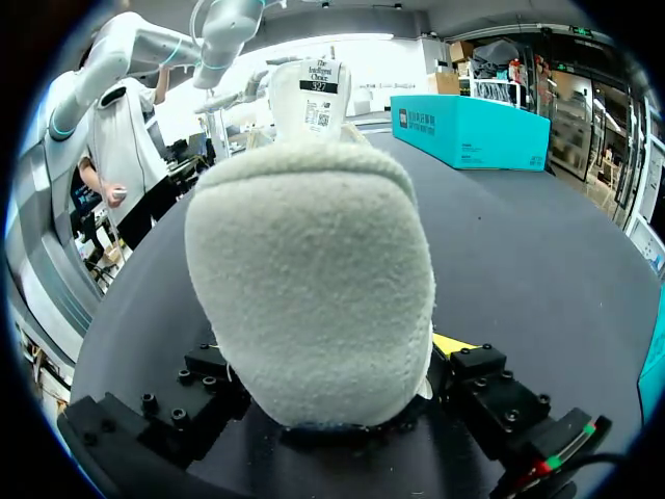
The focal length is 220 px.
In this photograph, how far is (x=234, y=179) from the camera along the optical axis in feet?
0.14

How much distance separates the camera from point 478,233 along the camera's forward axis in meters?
0.20

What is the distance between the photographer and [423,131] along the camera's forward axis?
41.5cm

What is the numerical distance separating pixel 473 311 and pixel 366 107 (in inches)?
86.35

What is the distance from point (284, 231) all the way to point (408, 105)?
0.57 meters

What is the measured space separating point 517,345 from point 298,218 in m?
0.15

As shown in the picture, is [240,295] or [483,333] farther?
[483,333]

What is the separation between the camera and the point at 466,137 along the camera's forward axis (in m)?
0.30

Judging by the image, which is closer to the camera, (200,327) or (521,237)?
(200,327)

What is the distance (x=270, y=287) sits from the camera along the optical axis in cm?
4.6

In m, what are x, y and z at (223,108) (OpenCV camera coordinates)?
(-1.063, -1.275, 1.344)

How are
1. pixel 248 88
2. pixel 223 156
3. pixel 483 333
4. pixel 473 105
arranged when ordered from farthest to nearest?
pixel 223 156, pixel 248 88, pixel 473 105, pixel 483 333

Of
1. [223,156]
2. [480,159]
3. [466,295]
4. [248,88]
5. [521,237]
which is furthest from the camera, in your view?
[223,156]

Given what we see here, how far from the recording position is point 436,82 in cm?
178.6

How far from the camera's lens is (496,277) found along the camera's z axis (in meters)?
0.15

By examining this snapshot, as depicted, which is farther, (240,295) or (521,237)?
(521,237)

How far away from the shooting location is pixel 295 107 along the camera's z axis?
0.14 meters

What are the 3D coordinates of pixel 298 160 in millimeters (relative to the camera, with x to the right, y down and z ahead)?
(-10, -21, 43)

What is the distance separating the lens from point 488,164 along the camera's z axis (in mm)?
335

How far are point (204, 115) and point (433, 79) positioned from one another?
8.206ft

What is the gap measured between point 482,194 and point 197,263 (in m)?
0.33

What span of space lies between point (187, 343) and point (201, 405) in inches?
5.02

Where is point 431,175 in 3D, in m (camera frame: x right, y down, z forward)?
(0.140, -0.134, 0.325)
